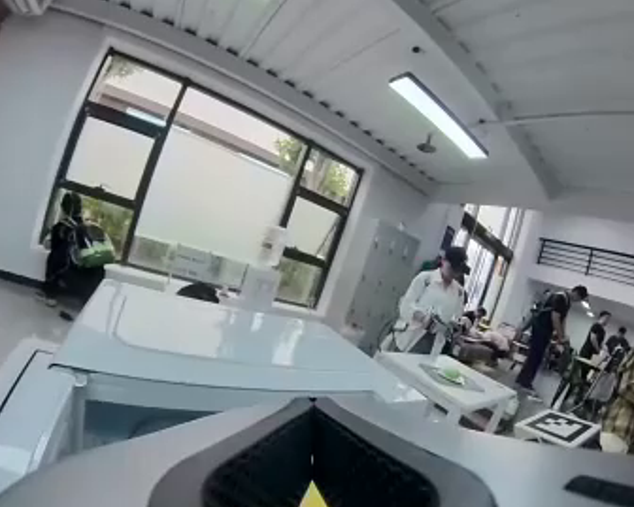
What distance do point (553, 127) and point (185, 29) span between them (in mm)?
3541

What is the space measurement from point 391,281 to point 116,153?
143.44 inches

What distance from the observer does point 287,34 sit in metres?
2.112

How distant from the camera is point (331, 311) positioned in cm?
381.9

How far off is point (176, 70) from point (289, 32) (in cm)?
137.8

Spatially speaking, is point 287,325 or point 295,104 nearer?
point 287,325

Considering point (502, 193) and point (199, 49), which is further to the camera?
point (502, 193)

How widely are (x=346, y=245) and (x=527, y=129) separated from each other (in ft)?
8.376

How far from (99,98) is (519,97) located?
3935mm

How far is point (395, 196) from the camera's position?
13.557 feet

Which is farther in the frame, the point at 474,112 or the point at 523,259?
the point at 523,259

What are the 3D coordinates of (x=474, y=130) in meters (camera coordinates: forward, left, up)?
(2.563, -1.588, 1.242)

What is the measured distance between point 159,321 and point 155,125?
3.158 m

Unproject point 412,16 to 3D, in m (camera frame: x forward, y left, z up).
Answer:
(1.365, -0.565, 1.403)

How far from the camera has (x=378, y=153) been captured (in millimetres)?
3703

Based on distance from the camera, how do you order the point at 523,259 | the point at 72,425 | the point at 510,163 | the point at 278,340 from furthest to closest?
the point at 523,259 > the point at 510,163 > the point at 278,340 > the point at 72,425

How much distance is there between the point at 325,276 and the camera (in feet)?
13.575

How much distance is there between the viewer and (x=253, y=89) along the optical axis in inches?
113.31

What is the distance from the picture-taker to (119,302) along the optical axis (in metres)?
0.336

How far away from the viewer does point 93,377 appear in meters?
0.183

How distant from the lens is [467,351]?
375.7 centimetres

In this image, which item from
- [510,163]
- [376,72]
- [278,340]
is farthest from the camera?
[510,163]

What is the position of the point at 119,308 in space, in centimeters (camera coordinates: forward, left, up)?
(32.0, 25.4, -7.0)
